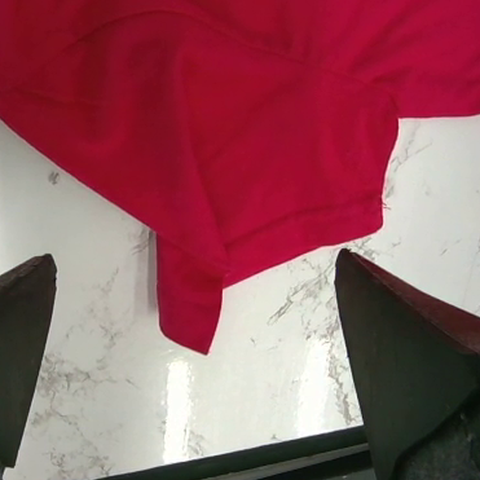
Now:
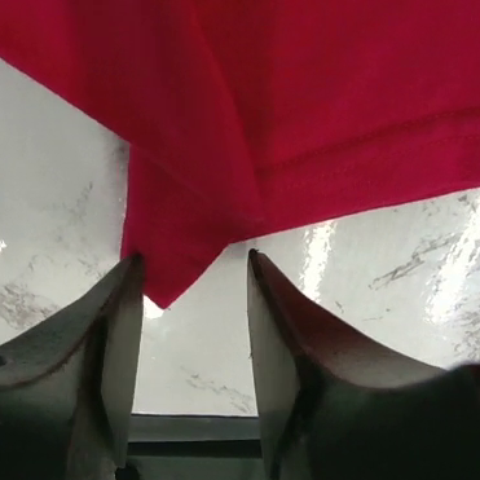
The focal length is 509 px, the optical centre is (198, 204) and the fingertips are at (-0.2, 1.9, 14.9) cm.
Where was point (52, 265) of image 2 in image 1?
[82, 333]
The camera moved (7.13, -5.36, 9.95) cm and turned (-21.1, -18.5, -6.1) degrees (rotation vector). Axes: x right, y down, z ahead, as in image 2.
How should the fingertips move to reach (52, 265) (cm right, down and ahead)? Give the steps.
Match in image 1: (82, 333)
Lens distortion: small
With the camera's turn undone = (82, 333) rotated by (21.1, 18.5, 6.1) degrees = (248, 137)
Disparity in x = 248 − 52 = 196 px
Pixels from centre = 248 − 198 = 50 px
Depth = (focal length × move right − pixels from centre × move ahead) ÷ disparity = (509 × 7.13 − 50 × 9.95) ÷ 196 = (3629.17 − 497.5) ÷ 196 = 3131.67 ÷ 196 = 16.0 cm
Right of the camera = (x − centre x) × depth ÷ focal length = (52 − 198) × 16.0 ÷ 509 = -4.6 cm
Down from the camera = (y − centre y) × depth ÷ focal length = (265 − 204) × 16.0 ÷ 509 = 1.9 cm
Offset = (right, down, depth) − fingertips = (-4.6, 1.9, 16.0) − (-0.2, 1.9, 14.9) = (-4.4, 0.0, 1.1) cm
Is that point where the fingertips would close? maybe
